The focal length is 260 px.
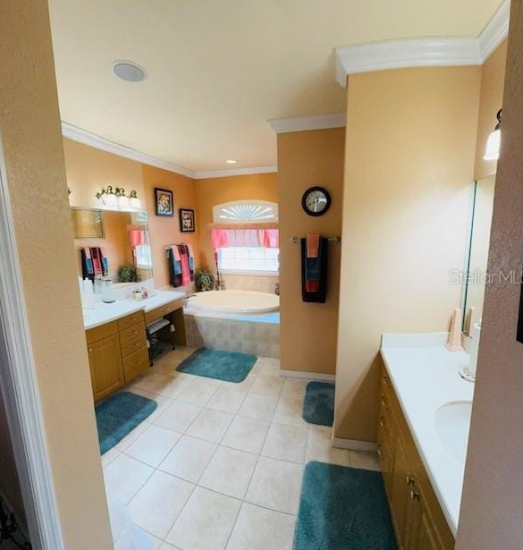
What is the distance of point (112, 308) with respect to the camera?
277cm

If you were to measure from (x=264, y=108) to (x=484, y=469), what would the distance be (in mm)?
2500

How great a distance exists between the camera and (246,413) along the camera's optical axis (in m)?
2.41

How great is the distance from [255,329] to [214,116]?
7.87ft

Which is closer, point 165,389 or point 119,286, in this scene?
point 165,389

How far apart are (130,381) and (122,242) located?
5.46 feet

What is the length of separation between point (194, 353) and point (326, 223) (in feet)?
7.85

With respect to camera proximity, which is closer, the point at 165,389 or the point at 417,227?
the point at 417,227

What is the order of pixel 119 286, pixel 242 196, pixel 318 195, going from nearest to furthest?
pixel 318 195, pixel 119 286, pixel 242 196

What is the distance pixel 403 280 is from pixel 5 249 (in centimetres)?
188

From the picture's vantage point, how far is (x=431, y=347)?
1.73 metres

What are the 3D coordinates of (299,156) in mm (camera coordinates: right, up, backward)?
(378, 1166, -2575)

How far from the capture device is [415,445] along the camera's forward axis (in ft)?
3.52

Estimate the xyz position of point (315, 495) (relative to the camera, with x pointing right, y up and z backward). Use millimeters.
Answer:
(337, -1378, -1635)

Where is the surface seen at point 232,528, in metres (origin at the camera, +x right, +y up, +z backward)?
(-0.16, -1.44, -1.48)

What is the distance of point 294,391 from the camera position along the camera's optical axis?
108 inches

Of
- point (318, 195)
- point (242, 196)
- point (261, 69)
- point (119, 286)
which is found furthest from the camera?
point (242, 196)

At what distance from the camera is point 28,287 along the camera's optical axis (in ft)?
2.29

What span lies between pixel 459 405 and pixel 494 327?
1.02 meters

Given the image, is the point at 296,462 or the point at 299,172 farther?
the point at 299,172

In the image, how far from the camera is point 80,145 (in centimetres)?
269

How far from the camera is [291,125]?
98.3 inches

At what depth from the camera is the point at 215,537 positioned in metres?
1.44
